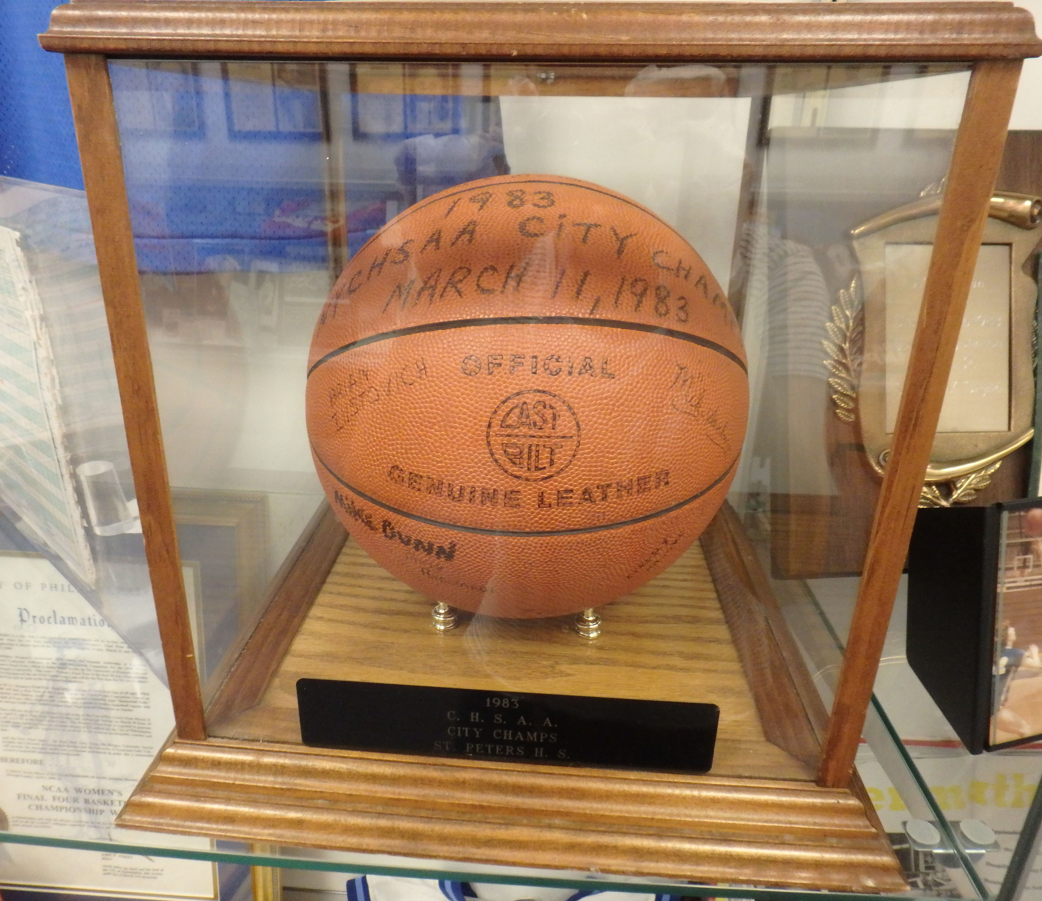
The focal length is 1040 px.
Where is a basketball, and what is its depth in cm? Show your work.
Location: (525, 397)
Edges: (400, 578), (650, 213)
Apparent size = √((650 − 400)² + (578 − 213)²) = 442 px
Physical size ≈ 20.4 cm
Distance = focal length × physical size / apparent size = 1040 × 20.4 / 442 = 48.0 cm
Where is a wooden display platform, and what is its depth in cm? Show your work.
Location: (530, 800)
Edges: (174, 744), (862, 794)
Apparent size = √((862 − 174)² + (794 − 744)²) = 690 px
Physical size ≈ 33.7 cm
Distance = focal length × physical size / apparent size = 1040 × 33.7 / 690 = 50.8 cm
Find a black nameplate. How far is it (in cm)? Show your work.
Location: (506, 726)
Edges: (300, 710), (713, 738)
Apparent size = √((713 − 300)² + (738 − 710)²) = 414 px
Physical size ≈ 20.0 cm
Distance = focal length × physical size / apparent size = 1040 × 20.0 / 414 = 50.2 cm
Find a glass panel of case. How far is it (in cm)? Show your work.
Location: (447, 129)
Edges: (159, 392), (916, 298)
Apparent size = √((916 − 159)² + (392 − 298)²) = 763 px
Physical size ≈ 37.6 cm
Distance = focal length × physical size / apparent size = 1040 × 37.6 / 763 = 51.3 cm
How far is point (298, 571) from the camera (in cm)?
63.5
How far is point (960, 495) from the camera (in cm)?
60.8
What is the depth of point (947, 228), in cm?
42.1
